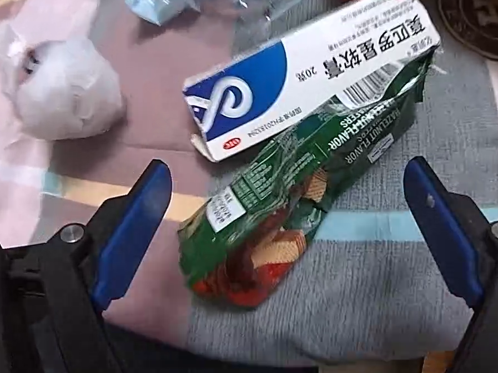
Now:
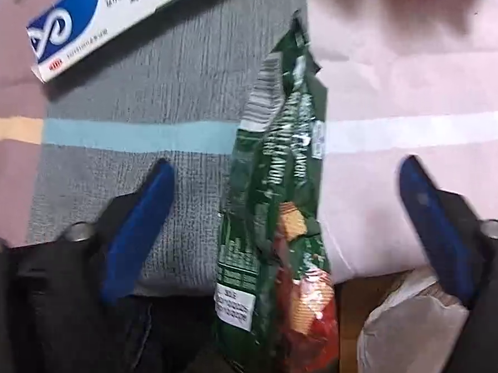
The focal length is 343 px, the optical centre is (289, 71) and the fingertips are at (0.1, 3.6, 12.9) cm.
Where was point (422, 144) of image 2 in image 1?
out of view
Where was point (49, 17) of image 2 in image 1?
[217, 84]
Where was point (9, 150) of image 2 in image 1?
[163, 231]
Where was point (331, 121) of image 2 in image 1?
out of view
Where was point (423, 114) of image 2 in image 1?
out of view
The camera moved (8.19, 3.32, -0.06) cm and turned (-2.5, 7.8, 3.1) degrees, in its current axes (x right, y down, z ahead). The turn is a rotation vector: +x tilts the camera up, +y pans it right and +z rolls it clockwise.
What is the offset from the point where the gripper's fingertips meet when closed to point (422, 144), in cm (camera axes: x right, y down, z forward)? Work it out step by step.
Match in image 1: out of view, so can't triangulate
Estimated depth ≈ 15.0 cm
Right of the camera ≈ 6.3 cm
Down from the camera ≈ 3.4 cm
Offset = (right, down, depth) - fingertips = (6.3, 3.4, 15.0) - (0.1, 3.6, 12.9) = (6.2, -0.2, 2.1) cm
If I closed now, would that point be between the fingertips? no
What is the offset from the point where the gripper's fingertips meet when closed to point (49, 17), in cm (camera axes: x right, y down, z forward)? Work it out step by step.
Match in image 1: (217, 84)
Lens distortion: too large to triangulate
Estimated depth ≈ 16.1 cm
Right of the camera ≈ -13.9 cm
Down from the camera ≈ -3.1 cm
Offset = (right, down, depth) - fingertips = (-13.9, -3.1, 16.1) - (0.1, 3.6, 12.9) = (-14.0, -6.7, 3.2) cm
If I closed now, would that point be between the fingertips? no
